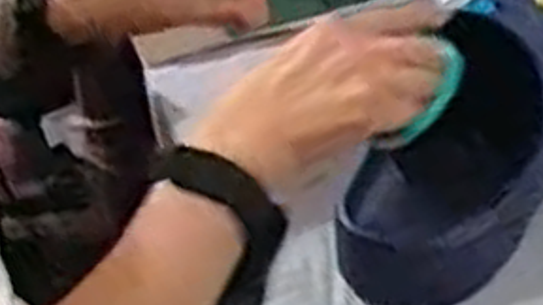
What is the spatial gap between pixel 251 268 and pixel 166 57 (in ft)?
1.135

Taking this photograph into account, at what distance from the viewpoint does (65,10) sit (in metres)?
0.890

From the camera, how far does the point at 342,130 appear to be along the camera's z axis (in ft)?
2.210

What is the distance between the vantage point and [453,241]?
78.1cm

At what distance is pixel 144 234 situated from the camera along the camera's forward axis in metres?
0.621

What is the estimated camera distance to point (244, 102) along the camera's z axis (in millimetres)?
676

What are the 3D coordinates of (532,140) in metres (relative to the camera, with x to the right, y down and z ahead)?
(0.146, -0.007, 0.788)

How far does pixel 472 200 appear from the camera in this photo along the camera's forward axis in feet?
2.589

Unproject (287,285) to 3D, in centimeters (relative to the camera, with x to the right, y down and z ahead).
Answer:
(0.9, 7.5, 77.8)

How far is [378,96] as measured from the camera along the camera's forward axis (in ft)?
2.208

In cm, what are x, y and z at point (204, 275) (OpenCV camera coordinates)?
(-3.1, 5.7, 63.3)

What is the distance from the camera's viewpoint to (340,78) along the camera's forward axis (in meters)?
0.675

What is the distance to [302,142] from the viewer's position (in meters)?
0.679
